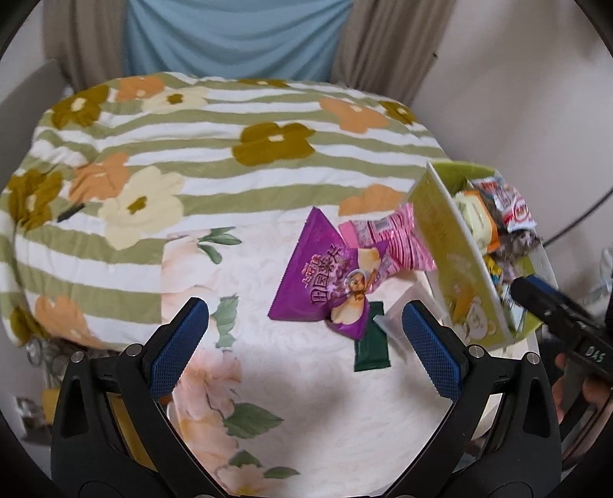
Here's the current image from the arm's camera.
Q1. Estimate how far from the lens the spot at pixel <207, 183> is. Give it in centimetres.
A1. Estimated at 59.4 cm.

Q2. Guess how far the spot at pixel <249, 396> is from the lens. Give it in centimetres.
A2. The spot at pixel <249, 396> sits about 22.3 cm away.

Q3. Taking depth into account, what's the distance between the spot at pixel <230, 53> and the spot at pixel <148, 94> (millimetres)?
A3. Best guess: 575 mm.

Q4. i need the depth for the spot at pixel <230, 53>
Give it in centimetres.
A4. 100.3 cm, roughly.

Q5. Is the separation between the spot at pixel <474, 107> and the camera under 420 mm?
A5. No

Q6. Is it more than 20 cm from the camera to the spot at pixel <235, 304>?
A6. Yes

